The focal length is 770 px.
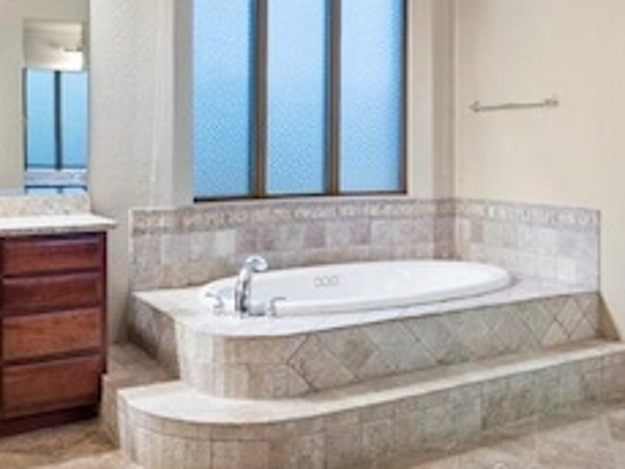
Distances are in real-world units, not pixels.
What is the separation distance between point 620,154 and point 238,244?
1970 millimetres

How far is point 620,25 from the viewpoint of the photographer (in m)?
3.45

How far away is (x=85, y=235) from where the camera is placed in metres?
3.23

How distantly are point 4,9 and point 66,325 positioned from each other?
1.43 metres

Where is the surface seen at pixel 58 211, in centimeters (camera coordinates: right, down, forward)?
(-115, -13, 364)

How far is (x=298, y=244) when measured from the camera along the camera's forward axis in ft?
14.0

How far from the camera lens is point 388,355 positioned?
3.19 meters

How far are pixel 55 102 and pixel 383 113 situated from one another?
75.9 inches

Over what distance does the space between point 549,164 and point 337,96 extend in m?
1.31

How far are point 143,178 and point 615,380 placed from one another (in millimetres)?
2408

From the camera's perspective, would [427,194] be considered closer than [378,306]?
No

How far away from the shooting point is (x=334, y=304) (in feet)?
10.6

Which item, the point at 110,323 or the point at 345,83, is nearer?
the point at 110,323

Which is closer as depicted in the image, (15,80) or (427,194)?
(15,80)

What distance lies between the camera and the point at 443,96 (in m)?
4.56

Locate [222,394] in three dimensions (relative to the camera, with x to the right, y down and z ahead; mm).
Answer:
(-319, 571, 2975)

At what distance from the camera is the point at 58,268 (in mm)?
3194

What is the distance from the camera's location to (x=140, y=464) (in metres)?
2.93

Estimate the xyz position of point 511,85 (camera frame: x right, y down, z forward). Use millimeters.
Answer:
(1122, -839, 4142)

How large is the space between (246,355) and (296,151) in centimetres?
177

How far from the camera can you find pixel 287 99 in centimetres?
435
